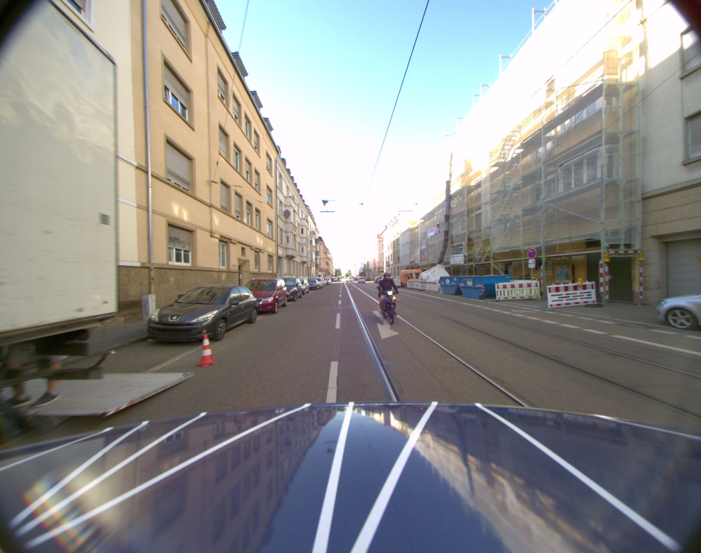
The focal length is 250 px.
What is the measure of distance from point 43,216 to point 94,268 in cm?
60

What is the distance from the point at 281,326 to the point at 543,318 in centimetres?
973

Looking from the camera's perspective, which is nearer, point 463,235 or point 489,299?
point 489,299

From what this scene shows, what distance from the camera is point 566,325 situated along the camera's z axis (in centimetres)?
793

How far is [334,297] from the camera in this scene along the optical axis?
66.9ft

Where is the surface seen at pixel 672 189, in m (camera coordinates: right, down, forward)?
(12.29, -3.45, 9.43)

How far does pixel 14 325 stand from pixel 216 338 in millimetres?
4762

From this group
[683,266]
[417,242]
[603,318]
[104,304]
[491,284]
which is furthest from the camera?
[417,242]

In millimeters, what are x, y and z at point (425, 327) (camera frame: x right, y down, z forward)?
(2306, 1518, 7762)

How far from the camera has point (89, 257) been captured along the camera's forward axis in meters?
2.41

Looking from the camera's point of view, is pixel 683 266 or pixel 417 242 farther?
pixel 417 242

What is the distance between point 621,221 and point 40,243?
16.3 m

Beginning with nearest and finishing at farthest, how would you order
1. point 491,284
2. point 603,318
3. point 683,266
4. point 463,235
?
point 603,318 → point 683,266 → point 491,284 → point 463,235

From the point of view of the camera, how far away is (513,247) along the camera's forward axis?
15.8 m

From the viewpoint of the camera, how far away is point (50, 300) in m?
2.09

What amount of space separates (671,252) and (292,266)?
1282 inches

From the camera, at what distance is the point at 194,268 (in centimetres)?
1189

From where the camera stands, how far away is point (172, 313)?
6.25 metres

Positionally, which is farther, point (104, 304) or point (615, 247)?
point (615, 247)

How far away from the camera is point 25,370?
2.37 m

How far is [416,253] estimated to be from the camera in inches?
1491

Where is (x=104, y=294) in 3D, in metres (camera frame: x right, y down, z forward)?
(-2.57, 0.15, 2.55)

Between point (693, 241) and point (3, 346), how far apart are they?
17.5 meters
